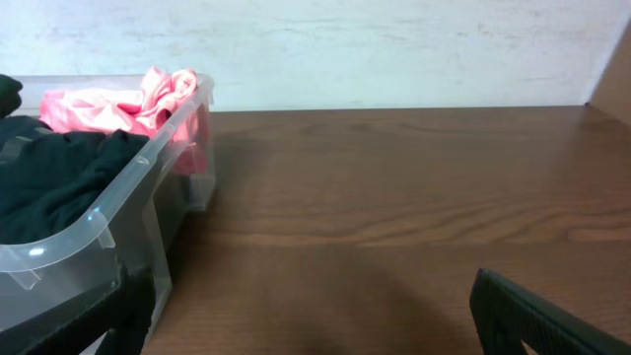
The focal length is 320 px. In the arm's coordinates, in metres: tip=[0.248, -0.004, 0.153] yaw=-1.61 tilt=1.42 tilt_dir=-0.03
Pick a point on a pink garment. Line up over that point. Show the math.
Pink garment: pixel (97, 109)
Spot straight below the gripper: below the image
Error right in the image ≈ -0.222 m
Error up in the image ≈ 0.241 m
Image right, in the arm's axes = (cos(yaw), sin(yaw)) = (cos(-1.61), sin(-1.61)) = (-0.039, -0.999)
Image up, in the arm's axes = (-sin(yaw), cos(yaw)) = (0.999, -0.039)
Move = error right * image right + error up * image up = -0.222 * (-0.039, -0.999) + 0.241 * (0.999, -0.039) = (0.249, 0.212) m
New position = tip + move = (0.248, -0.004) + (0.249, 0.212) = (0.497, 0.208) m
Distance to move = sqrt(0.249^2 + 0.212^2) = 0.327 m
Already lined up (within 0.02 m)? 0.327 >= 0.02, so no
